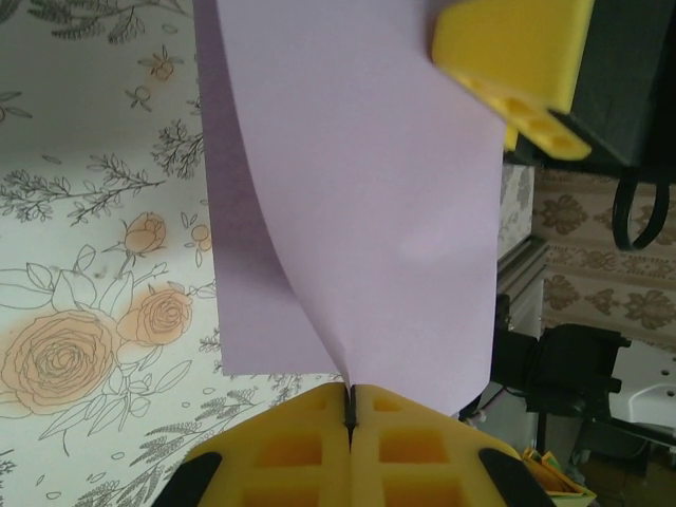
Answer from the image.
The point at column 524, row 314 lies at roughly 645 mm from the camera.
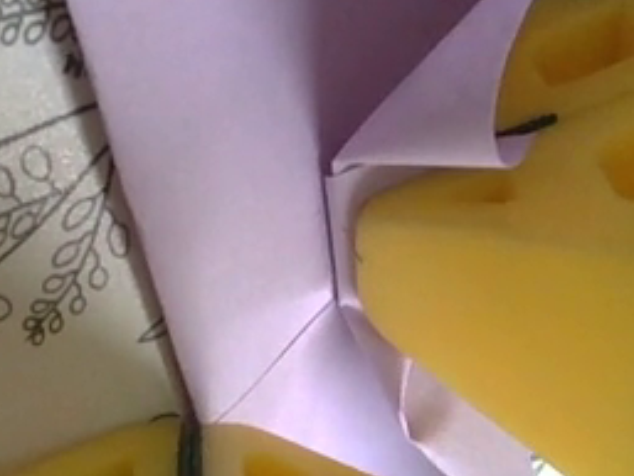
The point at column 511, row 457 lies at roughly 135 mm from the camera.
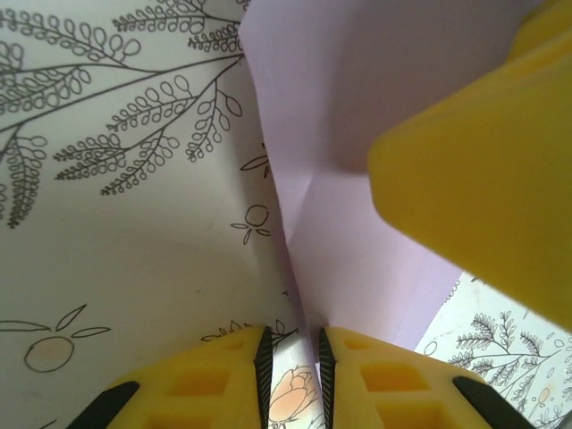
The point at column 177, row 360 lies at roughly 71 mm from the camera.
